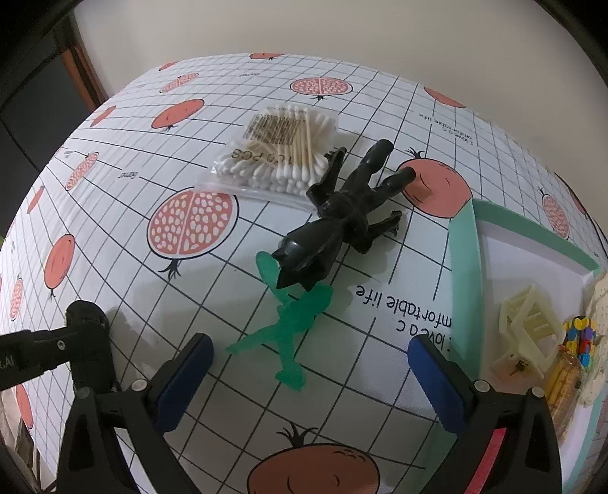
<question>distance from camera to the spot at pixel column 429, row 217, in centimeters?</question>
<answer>approximately 14.4cm</answer>
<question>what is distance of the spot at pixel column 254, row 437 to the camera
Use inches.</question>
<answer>approximately 3.6in</answer>
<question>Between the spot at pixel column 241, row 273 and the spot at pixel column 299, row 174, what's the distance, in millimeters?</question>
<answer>approximately 67mm</answer>
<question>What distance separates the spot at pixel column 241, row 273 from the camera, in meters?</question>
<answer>approximately 0.129m</answer>
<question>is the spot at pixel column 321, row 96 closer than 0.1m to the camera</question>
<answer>no</answer>
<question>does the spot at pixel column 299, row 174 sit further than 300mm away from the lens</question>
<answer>no</answer>
